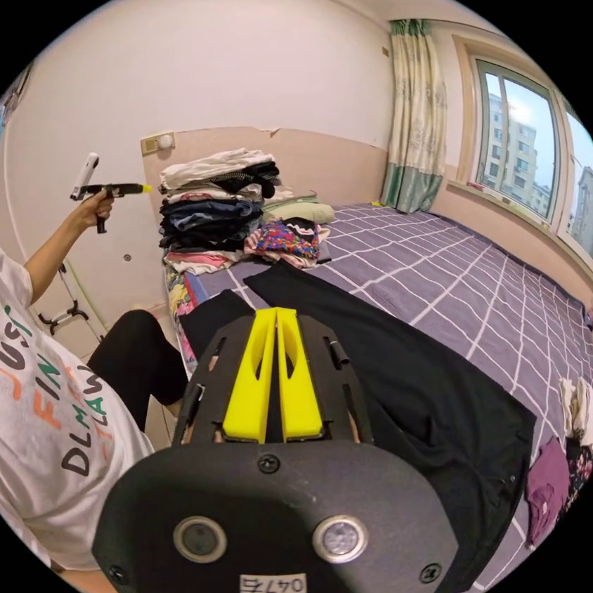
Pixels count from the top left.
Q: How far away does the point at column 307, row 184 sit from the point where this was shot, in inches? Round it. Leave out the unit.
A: 64
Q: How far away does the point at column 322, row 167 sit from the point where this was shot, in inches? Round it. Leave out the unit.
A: 63
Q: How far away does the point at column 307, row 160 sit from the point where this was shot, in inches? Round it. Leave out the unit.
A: 59
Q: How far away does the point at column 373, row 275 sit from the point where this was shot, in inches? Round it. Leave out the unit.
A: 32
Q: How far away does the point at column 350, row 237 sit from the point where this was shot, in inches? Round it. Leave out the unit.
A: 46
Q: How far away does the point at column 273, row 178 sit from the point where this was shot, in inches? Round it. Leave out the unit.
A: 32
